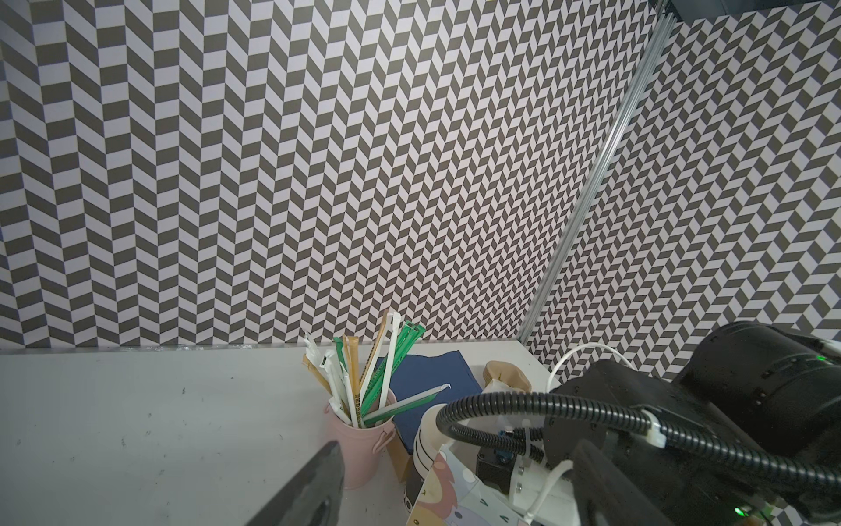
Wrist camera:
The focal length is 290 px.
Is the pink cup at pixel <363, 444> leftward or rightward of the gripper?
Left
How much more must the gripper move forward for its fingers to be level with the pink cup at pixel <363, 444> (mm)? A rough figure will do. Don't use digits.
Two hundred three millimetres
